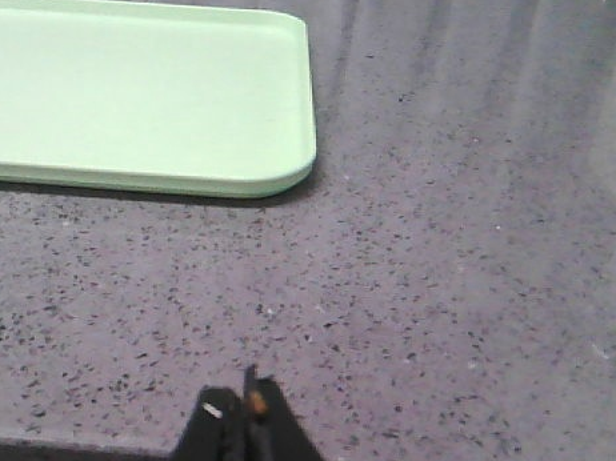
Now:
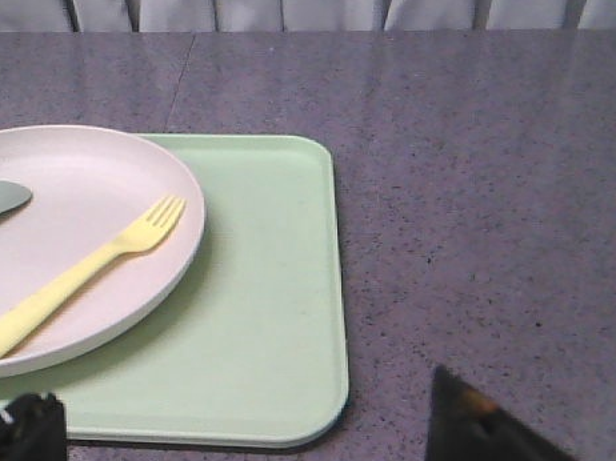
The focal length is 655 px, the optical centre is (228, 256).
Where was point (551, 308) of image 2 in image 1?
[521, 132]
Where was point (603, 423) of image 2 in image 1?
[574, 201]
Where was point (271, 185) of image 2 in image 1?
[244, 46]
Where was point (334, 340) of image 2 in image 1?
[302, 137]
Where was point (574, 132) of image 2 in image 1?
[541, 36]
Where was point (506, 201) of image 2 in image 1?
[476, 70]
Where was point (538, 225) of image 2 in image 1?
[507, 84]
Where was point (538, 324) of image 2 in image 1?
[508, 140]
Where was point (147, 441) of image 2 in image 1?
[101, 189]
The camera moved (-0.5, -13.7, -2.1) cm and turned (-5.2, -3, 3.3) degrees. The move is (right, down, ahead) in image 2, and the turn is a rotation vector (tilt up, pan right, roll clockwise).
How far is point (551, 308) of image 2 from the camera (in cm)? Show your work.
In image 1: (521, 132)
Lens distortion: small
With the camera's turn undone = (521, 132) rotated by (5.2, 3, -3.3) degrees = (561, 46)
Shift in y = 46 - 308 = -262 px
Pixels from centre = 46 - 256 = -210 px
Depth = (focal length * move down - pixels from centre * move ahead) / shift = (655 * (-13.7) - (-210) * (-2.1)) / (-262) = (-8973.5 - 441) / (-262) = -9414.5 / (-262) = 35.9 cm
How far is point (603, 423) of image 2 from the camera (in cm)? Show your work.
In image 1: (574, 201)
Lens distortion: small
With the camera's turn undone = (574, 201) rotated by (5.2, 3, -3.3) degrees = (619, 116)
Shift in y = 116 - 423 = -307 px
Pixels from centre = 116 - 256 = -140 px
Depth = (focal length * move down - pixels from centre * move ahead) / shift = (655 * (-13.7) - (-140) * (-2.1)) / (-307) = (-8973.5 - 294) / (-307) = -9267.5 / (-307) = 30.2 cm
